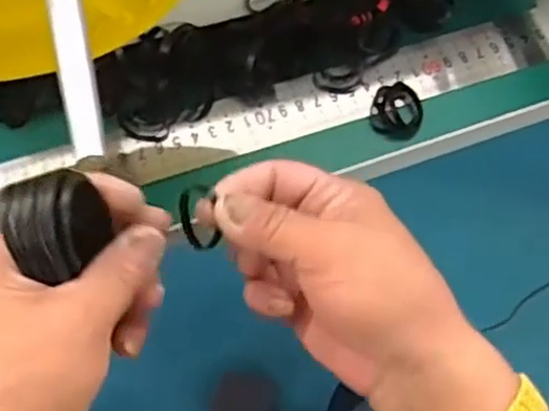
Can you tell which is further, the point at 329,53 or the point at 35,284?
the point at 329,53

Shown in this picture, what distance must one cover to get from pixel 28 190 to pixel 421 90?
8.97 inches

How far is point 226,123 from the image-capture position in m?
0.397

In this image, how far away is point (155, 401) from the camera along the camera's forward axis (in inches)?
40.98

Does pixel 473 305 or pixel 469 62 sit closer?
pixel 469 62

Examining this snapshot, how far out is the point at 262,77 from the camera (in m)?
0.394

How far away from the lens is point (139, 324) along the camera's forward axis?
301 mm

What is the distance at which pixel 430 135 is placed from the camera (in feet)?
1.295

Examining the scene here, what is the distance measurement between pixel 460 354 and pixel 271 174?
0.104 meters

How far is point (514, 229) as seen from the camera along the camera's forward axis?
1.095 metres

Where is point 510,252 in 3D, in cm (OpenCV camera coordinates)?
(36.2, 7.2, 109.7)

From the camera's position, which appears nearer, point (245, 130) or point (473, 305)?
point (245, 130)

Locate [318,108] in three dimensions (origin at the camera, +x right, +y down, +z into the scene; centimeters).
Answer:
(2.4, -5.4, 39.9)

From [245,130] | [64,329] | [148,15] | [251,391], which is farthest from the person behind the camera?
[251,391]

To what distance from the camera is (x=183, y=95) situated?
1.325ft

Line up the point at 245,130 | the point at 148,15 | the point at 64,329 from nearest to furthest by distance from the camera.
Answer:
the point at 64,329 → the point at 148,15 → the point at 245,130

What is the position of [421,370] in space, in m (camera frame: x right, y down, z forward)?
(0.055, 0.062, 0.269)

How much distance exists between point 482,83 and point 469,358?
18.9cm

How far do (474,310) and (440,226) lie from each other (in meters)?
0.140

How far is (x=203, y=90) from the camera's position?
1.334ft

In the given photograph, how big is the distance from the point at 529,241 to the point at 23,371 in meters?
0.958

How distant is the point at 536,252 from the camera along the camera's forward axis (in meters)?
1.079

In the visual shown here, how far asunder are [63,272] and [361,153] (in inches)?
7.29
